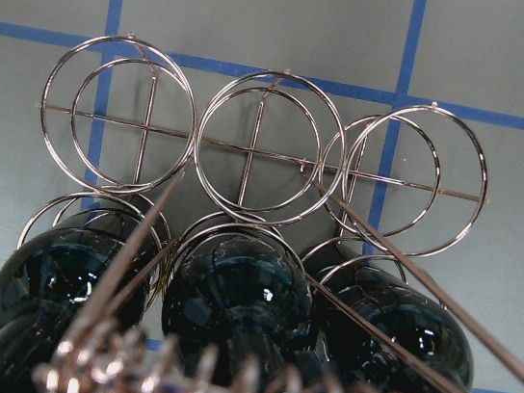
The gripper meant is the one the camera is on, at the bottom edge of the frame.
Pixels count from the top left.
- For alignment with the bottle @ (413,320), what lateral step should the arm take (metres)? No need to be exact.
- 0.08 metres right
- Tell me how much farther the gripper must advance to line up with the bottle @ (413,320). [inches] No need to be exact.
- ~2 inches
